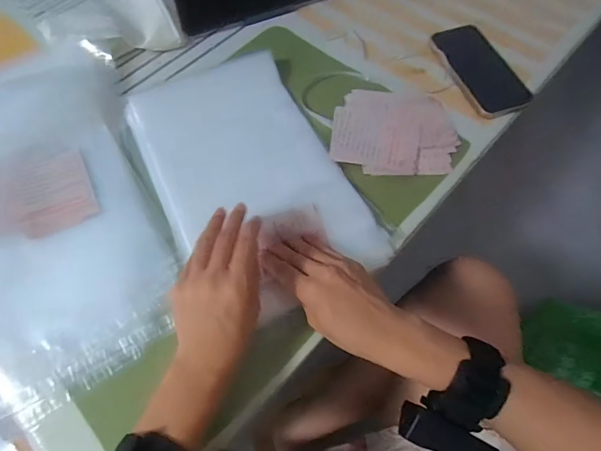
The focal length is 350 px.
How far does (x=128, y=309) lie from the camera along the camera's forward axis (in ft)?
1.13

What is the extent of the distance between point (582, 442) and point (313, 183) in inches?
12.87

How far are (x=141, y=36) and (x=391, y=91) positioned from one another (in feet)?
1.22

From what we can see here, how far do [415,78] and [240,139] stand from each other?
258mm

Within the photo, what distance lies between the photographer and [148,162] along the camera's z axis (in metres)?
0.42

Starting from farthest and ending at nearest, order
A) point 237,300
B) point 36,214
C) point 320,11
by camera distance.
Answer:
point 320,11 → point 36,214 → point 237,300

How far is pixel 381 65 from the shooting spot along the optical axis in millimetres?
515

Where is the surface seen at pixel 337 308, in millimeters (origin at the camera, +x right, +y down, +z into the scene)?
(31, 71, 306)

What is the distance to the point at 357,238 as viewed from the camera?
413 millimetres

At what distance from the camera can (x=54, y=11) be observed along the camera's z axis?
0.52m

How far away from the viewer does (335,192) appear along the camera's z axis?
1.396 ft

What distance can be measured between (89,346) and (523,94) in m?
0.61

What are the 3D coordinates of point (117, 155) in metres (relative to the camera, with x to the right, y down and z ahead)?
(-0.231, -0.089, 0.418)

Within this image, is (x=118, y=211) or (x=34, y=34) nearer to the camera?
(x=118, y=211)

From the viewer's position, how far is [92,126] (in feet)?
1.37

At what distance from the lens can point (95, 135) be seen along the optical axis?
41.7 cm

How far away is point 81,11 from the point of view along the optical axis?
1.684 feet

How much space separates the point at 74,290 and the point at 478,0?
0.70 metres

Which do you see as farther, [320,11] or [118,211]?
[320,11]

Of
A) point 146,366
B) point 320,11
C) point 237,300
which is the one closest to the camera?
point 237,300

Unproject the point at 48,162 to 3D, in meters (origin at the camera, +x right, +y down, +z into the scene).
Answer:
(-0.305, -0.077, 0.392)

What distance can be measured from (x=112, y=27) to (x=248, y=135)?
10.91 inches
